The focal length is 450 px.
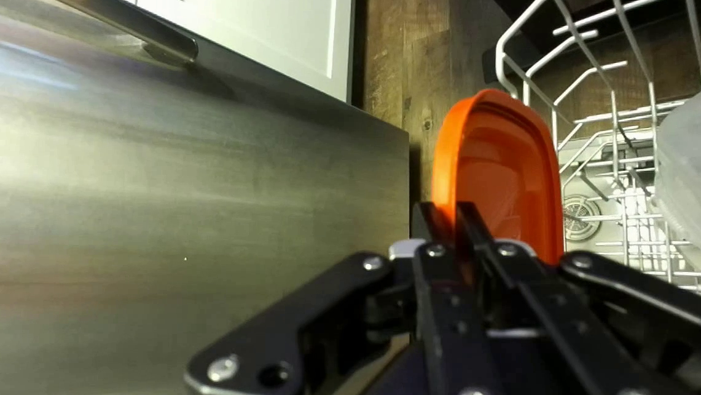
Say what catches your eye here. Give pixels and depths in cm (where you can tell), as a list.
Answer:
- steel refrigerator (185,228): 65.8 cm
- lid (509,171): 23.2 cm
- wire rack (523,19)

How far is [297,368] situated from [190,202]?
623 millimetres

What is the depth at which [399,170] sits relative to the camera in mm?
1114

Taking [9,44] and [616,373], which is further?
[9,44]

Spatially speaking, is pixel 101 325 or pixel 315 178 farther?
pixel 315 178

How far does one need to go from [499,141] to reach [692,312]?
0.134m

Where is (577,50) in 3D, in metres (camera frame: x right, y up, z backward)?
(0.515, 0.334, -0.999)

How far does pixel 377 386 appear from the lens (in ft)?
0.277

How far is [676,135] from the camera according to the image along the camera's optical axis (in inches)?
13.52

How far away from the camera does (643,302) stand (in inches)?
4.06

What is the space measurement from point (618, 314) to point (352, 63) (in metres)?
1.276

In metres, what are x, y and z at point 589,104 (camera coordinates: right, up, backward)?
(0.536, 0.208, -0.990)

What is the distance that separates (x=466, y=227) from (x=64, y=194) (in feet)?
1.803

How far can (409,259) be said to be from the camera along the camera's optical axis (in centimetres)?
13.5

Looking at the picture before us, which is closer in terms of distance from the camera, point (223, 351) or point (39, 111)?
point (223, 351)

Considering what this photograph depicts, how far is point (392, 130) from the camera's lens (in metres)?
1.100

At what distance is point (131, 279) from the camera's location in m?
0.595

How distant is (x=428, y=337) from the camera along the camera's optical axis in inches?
3.46
